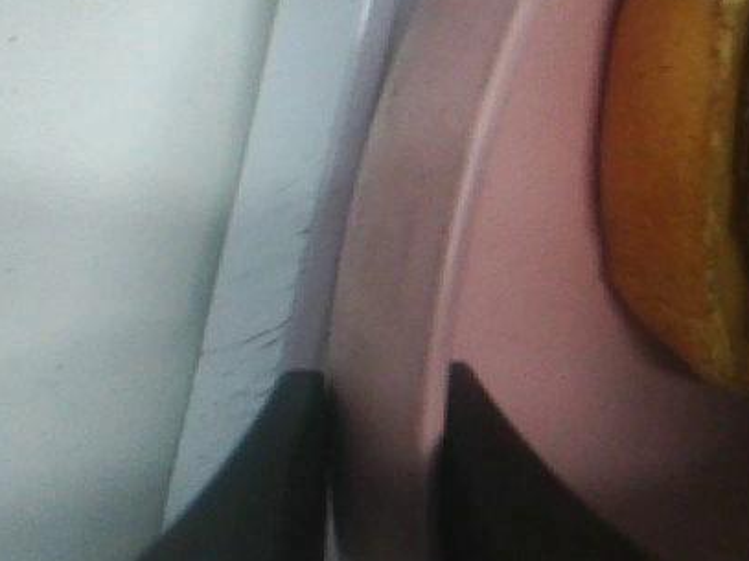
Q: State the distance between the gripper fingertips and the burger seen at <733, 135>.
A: 7.3 cm.
